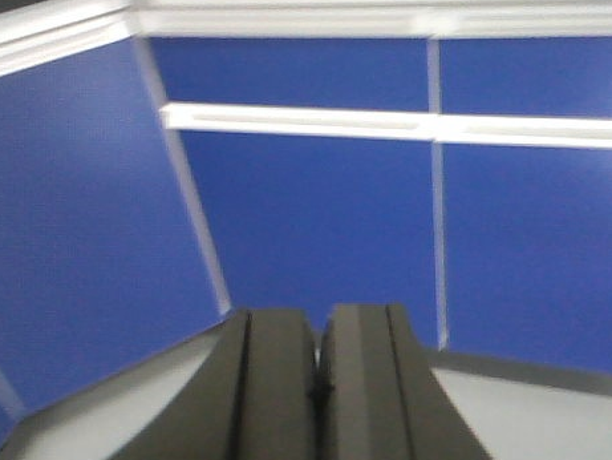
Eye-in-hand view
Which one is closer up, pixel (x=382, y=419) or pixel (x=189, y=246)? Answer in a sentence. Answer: From the camera's viewpoint, the closer of pixel (x=382, y=419) and pixel (x=189, y=246) is pixel (x=382, y=419).
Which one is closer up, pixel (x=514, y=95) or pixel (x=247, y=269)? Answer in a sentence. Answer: From the camera's viewpoint, the closer of pixel (x=514, y=95) and pixel (x=247, y=269) is pixel (x=514, y=95).
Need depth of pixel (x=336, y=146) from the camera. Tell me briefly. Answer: The photo places pixel (x=336, y=146) at a depth of 881 millimeters.
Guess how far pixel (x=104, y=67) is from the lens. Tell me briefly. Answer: Pixel (x=104, y=67) is at a depth of 857 millimeters.
